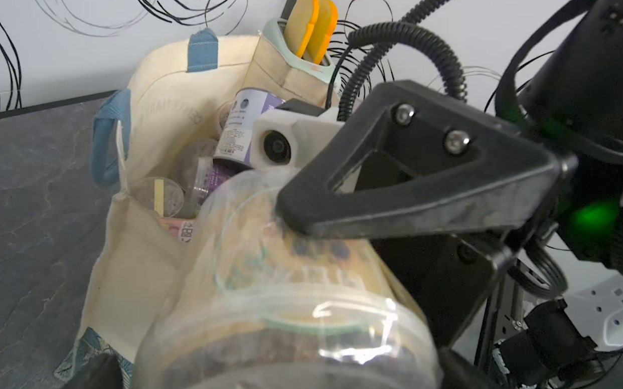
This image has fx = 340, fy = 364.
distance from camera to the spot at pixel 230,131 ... 0.351 metres
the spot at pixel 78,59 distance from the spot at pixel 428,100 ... 0.594 metres
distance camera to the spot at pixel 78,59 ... 0.504 metres
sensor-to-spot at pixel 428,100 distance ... 0.130 metres
